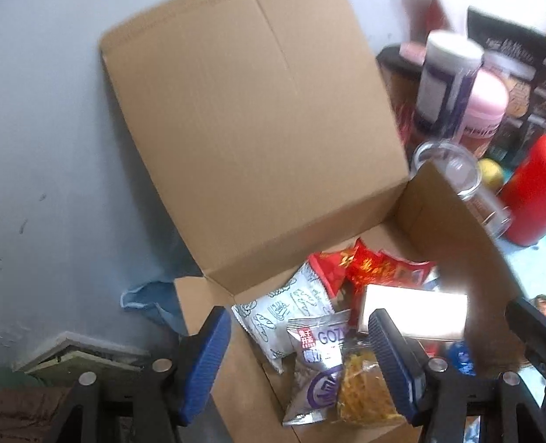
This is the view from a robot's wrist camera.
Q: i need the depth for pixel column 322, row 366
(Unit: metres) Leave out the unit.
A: 0.207
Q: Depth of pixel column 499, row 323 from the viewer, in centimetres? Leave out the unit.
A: 17.7
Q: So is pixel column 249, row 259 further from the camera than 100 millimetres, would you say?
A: yes
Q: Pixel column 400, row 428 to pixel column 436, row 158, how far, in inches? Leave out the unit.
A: 12.1
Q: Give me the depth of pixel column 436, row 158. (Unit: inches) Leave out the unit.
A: 10.4
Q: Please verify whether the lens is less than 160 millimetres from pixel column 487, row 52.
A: no
